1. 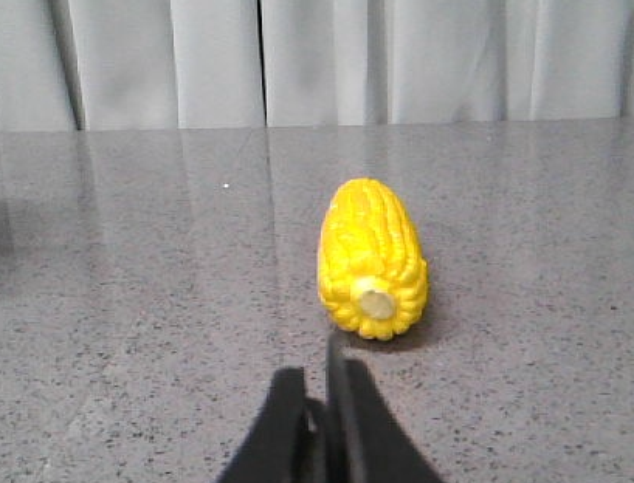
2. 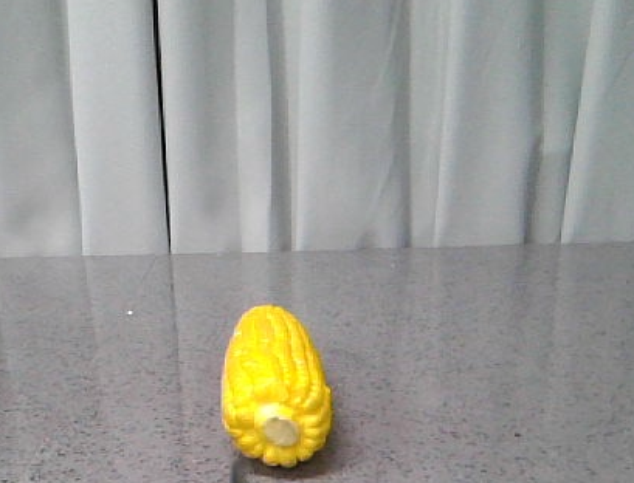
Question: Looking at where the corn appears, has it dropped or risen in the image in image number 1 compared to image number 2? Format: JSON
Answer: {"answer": "risen"}

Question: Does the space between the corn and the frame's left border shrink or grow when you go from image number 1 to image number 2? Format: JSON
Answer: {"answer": "shrink"}

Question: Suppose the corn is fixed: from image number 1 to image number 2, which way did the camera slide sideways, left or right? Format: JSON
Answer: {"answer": "right"}

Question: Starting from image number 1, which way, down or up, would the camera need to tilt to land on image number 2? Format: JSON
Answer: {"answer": "up"}

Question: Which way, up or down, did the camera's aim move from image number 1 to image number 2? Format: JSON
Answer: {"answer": "up"}

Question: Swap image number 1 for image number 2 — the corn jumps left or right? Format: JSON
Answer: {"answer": "left"}

